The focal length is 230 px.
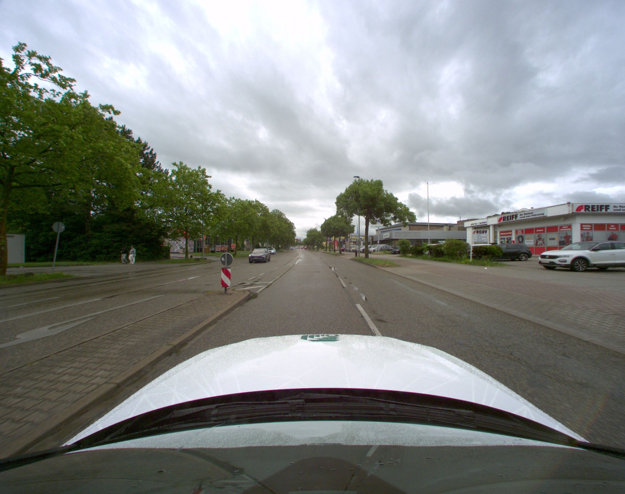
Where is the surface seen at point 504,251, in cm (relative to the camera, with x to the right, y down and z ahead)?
(1257, 43, 1570)

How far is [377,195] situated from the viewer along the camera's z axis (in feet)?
72.4

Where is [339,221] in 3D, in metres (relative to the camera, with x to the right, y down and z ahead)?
(4.85, -5.00, 49.73)

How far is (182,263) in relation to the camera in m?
26.1

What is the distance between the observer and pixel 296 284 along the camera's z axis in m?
10.0

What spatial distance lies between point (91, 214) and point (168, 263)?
10932 millimetres

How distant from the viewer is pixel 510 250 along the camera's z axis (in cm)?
1882

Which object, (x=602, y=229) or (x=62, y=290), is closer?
(x=62, y=290)

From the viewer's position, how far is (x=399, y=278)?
1158cm

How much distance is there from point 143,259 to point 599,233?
44704 mm

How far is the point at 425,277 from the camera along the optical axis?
36.5 feet

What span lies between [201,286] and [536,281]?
1322 cm

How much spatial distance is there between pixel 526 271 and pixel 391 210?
42.7 ft

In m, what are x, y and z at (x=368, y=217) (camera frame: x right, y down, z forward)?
(5.24, -2.82, 23.90)

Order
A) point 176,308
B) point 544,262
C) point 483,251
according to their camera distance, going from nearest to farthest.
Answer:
point 176,308 → point 544,262 → point 483,251

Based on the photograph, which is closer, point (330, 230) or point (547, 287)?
point (547, 287)

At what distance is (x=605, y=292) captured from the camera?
6.68m

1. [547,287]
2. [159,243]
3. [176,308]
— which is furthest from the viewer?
[159,243]

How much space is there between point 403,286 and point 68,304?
11.2 meters

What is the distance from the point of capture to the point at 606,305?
5.43 metres

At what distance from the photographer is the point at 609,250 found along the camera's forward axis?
11460 mm

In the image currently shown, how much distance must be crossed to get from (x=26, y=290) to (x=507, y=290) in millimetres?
18237

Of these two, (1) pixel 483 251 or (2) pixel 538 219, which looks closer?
(1) pixel 483 251
